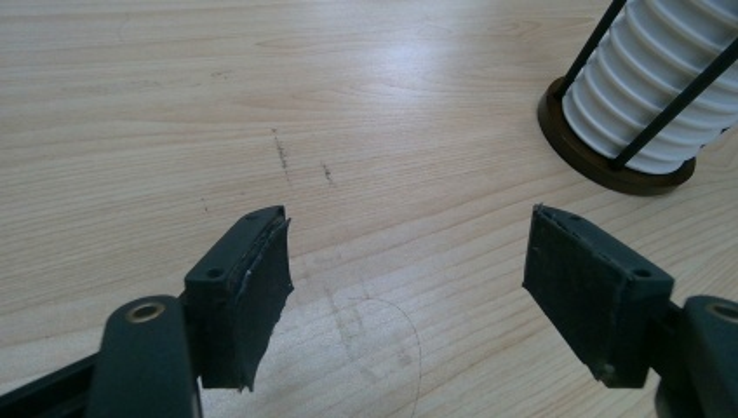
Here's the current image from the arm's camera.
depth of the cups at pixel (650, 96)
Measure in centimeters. 20.7
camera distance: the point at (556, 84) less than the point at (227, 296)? no
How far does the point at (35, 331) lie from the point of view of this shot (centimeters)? 14.0
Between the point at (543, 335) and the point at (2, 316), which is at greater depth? point at (543, 335)
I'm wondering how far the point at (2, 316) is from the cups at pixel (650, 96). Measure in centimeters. 31.7
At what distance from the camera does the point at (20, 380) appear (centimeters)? 13.1
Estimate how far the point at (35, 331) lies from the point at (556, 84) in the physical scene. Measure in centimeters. 32.1
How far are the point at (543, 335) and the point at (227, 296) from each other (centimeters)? 15.7
